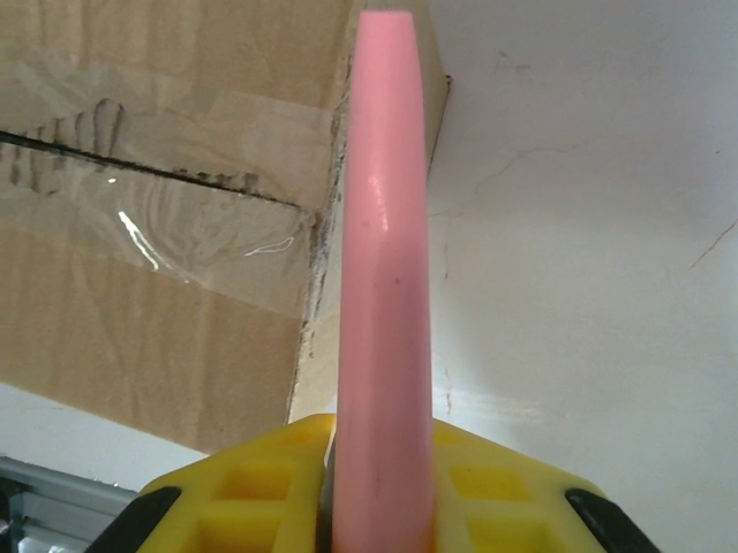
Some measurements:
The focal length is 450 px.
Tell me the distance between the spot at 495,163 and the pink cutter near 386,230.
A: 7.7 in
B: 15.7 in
A
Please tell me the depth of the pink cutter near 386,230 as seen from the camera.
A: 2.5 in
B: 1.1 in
A
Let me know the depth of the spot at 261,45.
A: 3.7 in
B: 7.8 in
A
